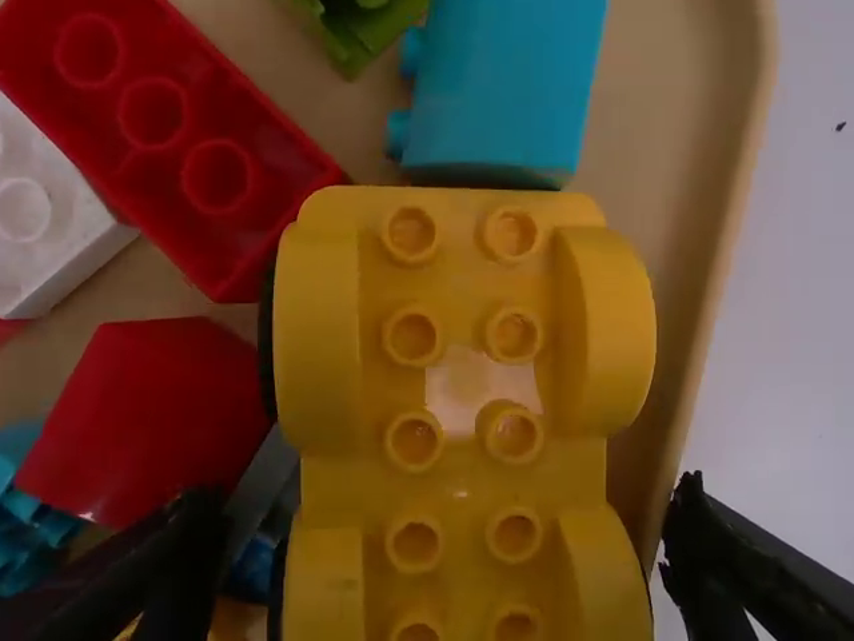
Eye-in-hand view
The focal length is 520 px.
**Is the width of the short red block near (154, 415) above 6 cm?
[1] No [2] Yes**
[1] No

